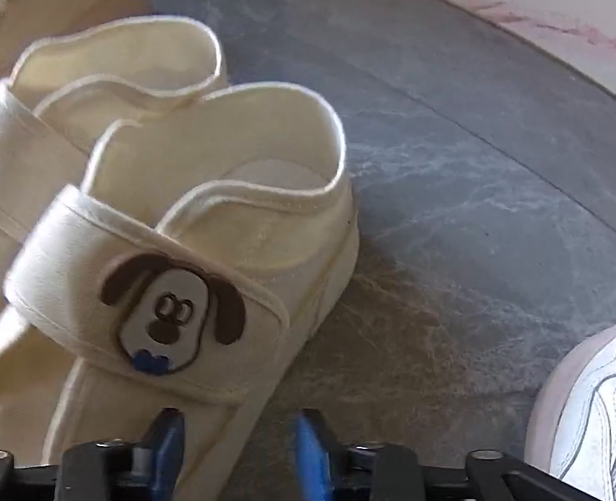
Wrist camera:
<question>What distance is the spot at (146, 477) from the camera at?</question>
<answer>I'd say 8.7 cm.</answer>
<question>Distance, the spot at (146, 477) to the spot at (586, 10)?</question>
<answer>Roughly 51.4 cm.</answer>
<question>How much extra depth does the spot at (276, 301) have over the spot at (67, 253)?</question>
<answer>Roughly 3.3 cm farther from the camera.</answer>
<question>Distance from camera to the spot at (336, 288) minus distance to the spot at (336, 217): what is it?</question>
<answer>About 4.4 cm.</answer>
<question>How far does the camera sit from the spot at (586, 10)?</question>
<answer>The camera is 41.8 cm from the spot at (586, 10).</answer>
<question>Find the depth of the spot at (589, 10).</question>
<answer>About 41.7 cm.</answer>
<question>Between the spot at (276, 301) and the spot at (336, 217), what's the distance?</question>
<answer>Just about 3.9 cm.</answer>
